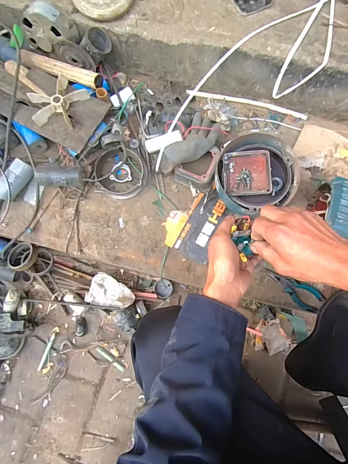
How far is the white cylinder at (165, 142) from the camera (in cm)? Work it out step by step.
Edge pixels: (145, 148), (182, 136)
Actual size ~ 9.9 cm
Size in the image = sqrt((182 - 145)**2 + (148 - 136)**2) = 39 px
Focal length ~ 260 px
Distance from the camera = focal length * actual size / size in the image = 260 * 9.9 / 39 = 66.0 cm
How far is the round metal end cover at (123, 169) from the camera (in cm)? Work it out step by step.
Edge pixels: (93, 173), (148, 172)
Actual size ~ 14.1 cm
Size in the image = sqrt((148 - 93)**2 + (173 - 172)**2) = 55 px
Distance from the camera = focal length * actual size / size in the image = 260 * 14.1 / 55 = 66.7 cm
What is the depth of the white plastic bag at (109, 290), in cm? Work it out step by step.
Edge pixels: (90, 283), (134, 301)
Actual size ~ 13.6 cm
Size in the image = sqrt((134 - 90)**2 + (301 - 283)**2) = 48 px
Distance from the camera = focal length * actual size / size in the image = 260 * 13.6 / 48 = 73.7 cm
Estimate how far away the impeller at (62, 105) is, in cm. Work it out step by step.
Edge pixels: (27, 96), (90, 96)
Actual size ~ 15.1 cm
Size in the image = 90 - 27 = 63 px
Distance from the camera = focal length * actual size / size in the image = 260 * 15.1 / 63 = 62.3 cm
